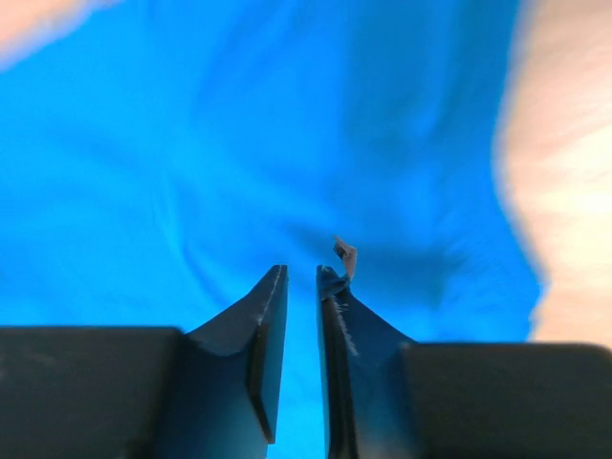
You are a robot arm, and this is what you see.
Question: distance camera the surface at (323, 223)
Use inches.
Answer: Estimated at 7.9 inches.

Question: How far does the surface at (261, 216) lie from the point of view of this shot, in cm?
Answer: I'd say 21.3 centimeters.

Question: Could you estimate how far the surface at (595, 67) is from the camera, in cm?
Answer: Looks like 13.1 centimeters.

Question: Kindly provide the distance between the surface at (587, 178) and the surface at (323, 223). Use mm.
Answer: Looks like 117 millimeters.

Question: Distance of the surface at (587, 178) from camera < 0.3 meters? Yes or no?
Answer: Yes

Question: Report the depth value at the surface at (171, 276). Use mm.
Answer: 278 millimeters from the camera.

